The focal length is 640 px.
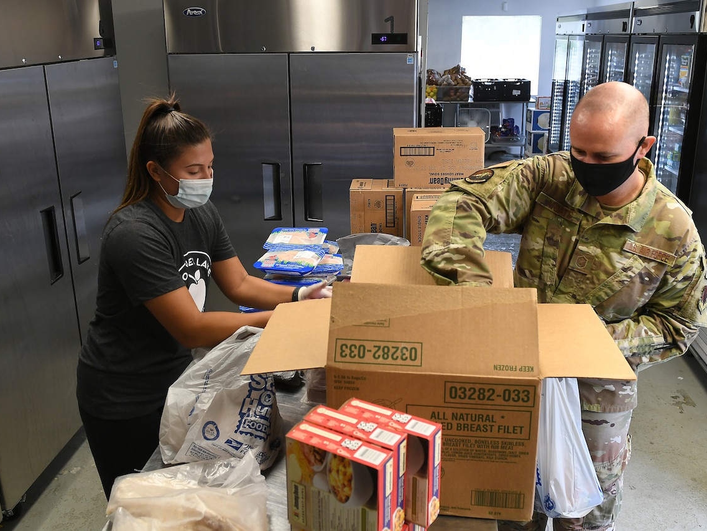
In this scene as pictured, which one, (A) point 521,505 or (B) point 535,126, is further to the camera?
(B) point 535,126

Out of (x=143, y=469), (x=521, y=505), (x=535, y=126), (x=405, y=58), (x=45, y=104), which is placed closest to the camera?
(x=521, y=505)

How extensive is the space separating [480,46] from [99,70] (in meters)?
8.42

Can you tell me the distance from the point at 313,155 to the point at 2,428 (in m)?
2.29

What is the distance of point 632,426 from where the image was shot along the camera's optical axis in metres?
3.46

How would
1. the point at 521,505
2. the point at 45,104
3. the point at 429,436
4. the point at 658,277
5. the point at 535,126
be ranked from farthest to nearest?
the point at 535,126 > the point at 45,104 > the point at 658,277 > the point at 521,505 > the point at 429,436

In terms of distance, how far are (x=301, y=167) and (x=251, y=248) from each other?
654mm

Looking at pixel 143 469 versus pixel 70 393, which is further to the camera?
pixel 70 393

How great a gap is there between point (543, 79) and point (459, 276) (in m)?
10.1

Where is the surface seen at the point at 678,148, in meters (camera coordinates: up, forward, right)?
(0.85, 4.62, 2.36)

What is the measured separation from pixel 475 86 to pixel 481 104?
0.45 m

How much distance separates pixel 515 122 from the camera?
9.94 meters

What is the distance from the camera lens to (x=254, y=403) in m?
1.44

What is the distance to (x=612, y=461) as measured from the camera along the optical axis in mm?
1741

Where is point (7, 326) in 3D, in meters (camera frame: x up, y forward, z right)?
(-0.25, 2.64, -1.42)

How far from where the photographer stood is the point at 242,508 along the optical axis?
1.20m

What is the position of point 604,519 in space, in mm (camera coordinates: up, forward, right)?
(-707, 1776, 698)

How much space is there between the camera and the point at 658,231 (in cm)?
175

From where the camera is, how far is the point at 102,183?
344 cm

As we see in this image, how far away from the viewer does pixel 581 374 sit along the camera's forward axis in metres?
1.14

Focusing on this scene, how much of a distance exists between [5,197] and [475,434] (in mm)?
2268

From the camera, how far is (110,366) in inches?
69.1

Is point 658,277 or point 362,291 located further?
point 658,277
